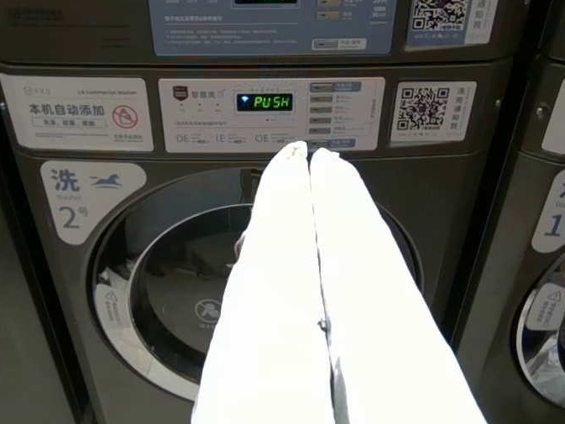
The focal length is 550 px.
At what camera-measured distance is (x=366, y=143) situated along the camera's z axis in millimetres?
751

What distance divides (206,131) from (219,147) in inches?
1.13

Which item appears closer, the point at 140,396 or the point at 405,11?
the point at 405,11

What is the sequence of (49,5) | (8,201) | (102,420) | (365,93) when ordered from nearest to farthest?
(49,5), (365,93), (8,201), (102,420)

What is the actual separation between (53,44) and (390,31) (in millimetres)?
403

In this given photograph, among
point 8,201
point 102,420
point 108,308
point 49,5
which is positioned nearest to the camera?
point 49,5

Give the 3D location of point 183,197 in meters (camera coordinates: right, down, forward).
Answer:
(-0.143, -0.020, 0.798)

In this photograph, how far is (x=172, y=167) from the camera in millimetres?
757

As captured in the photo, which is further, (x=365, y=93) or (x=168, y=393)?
(x=168, y=393)

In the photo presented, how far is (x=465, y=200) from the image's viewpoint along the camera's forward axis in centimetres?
84.0

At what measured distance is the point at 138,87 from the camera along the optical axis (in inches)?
26.96

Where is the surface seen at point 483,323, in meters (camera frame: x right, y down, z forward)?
(0.350, 0.195, 0.982)

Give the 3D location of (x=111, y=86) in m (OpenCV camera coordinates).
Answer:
(-0.214, -0.157, 0.683)

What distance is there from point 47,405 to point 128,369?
0.810 ft

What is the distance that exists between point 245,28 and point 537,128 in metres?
0.41

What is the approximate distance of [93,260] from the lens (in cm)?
86.5

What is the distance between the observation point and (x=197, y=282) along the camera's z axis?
913 millimetres

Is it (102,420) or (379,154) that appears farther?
(102,420)

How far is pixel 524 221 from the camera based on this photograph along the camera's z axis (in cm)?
83.5

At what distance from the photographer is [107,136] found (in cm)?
72.6

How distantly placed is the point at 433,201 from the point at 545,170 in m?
0.15

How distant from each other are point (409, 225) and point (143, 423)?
692mm

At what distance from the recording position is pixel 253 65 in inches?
26.38
